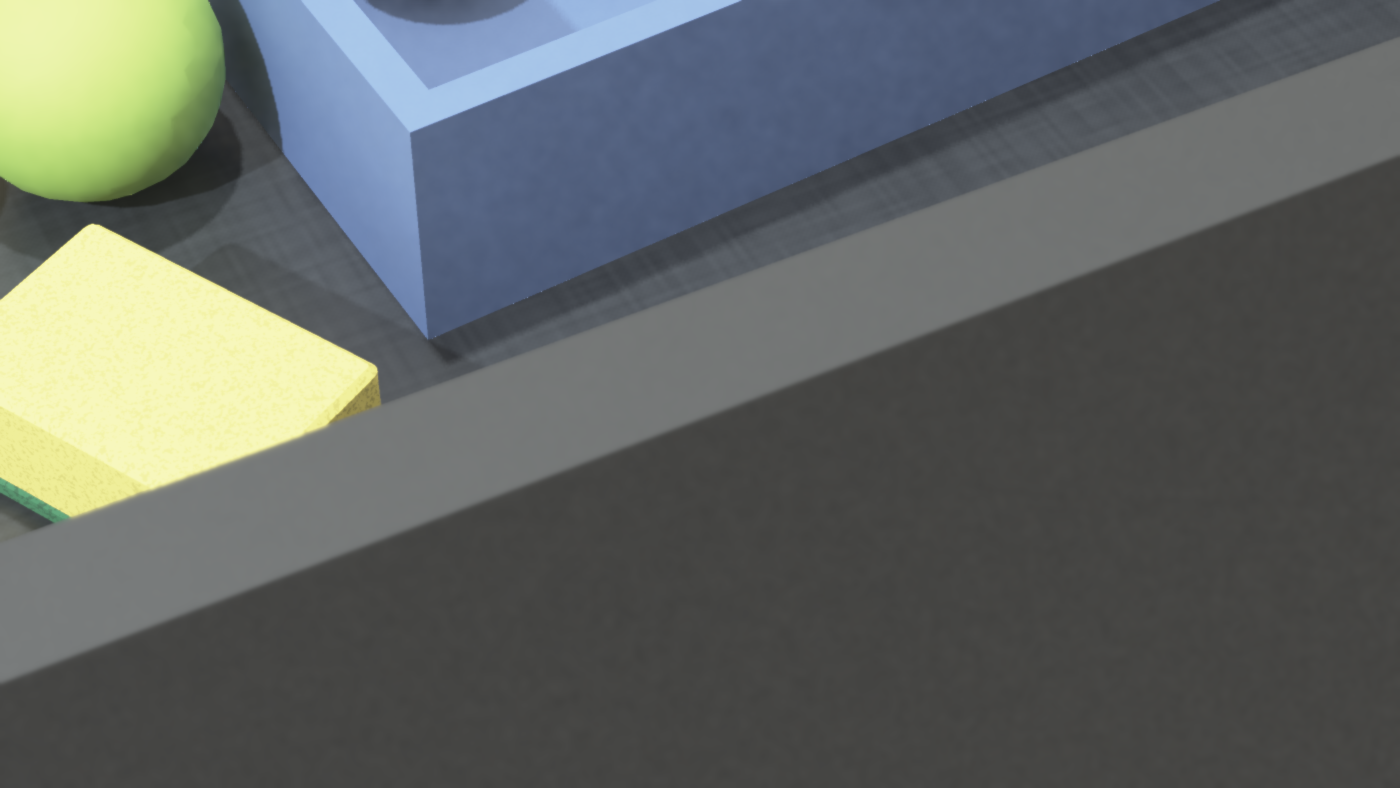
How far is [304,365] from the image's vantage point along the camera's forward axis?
71.5 centimetres

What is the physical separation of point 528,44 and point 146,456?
21.7cm

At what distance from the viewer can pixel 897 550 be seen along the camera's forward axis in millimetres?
399

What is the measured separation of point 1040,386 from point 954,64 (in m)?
0.448

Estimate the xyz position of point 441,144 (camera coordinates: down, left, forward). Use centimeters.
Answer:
(-6.3, 6.5, 73.2)

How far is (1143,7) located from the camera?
0.858 m

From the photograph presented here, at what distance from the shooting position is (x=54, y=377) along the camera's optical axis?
2.334ft

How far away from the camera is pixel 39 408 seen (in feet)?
2.311

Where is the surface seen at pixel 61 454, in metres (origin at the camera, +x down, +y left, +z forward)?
(0.015, 0.156, 0.705)

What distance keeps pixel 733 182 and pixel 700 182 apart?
0.012 metres

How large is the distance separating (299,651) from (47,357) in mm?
384

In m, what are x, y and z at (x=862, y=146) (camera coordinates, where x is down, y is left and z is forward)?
(-0.071, -0.047, 0.827)

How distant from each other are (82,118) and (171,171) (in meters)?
0.039

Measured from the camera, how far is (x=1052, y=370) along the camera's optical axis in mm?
387

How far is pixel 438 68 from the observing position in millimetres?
848

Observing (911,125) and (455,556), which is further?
(911,125)

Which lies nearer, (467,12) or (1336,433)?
(1336,433)

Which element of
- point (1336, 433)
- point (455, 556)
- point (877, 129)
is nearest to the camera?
point (455, 556)

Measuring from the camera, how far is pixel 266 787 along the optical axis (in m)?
0.367

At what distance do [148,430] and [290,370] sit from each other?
3.8 cm

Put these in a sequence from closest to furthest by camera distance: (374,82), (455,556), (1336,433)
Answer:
(455,556) < (1336,433) < (374,82)

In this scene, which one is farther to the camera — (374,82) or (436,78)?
(436,78)

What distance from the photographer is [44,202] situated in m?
0.813
